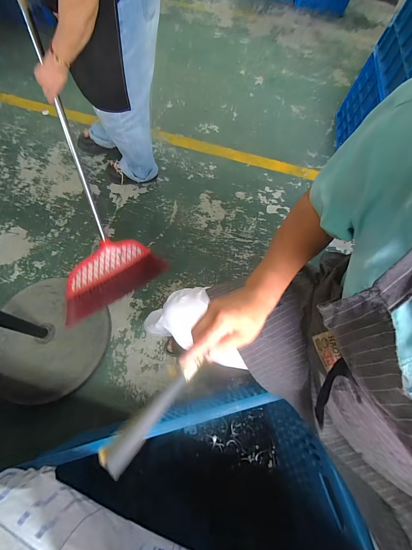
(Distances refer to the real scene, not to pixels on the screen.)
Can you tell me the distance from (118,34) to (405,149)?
2.795ft

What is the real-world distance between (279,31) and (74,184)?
87.24 inches

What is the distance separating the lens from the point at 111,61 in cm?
72.3

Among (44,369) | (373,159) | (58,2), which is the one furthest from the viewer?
(44,369)

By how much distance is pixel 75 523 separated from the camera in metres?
0.358

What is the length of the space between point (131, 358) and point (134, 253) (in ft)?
1.318

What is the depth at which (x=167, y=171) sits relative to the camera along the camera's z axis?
53.19 inches

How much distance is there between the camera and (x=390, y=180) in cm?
21.1

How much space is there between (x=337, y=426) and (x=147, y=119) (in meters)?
1.129

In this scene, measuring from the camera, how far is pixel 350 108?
1409 millimetres

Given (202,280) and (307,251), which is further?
(202,280)

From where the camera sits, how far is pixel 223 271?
117.8 cm

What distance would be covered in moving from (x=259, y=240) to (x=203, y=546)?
1.001m

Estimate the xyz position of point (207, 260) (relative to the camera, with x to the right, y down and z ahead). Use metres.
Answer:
(0.003, -0.086, 1.189)

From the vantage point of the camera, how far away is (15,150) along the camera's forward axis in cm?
128.3

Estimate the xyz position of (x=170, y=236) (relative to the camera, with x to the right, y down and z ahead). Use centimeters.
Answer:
(-17.4, -20.1, 120.7)

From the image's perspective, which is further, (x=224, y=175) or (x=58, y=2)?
(x=224, y=175)

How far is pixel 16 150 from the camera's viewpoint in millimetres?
1281

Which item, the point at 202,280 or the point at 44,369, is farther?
the point at 202,280

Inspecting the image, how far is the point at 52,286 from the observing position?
1036mm

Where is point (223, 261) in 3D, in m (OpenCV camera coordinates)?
(0.074, -0.082, 1.196)

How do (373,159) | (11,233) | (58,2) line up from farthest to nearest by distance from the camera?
(11,233) → (58,2) → (373,159)

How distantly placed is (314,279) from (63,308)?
3.004ft
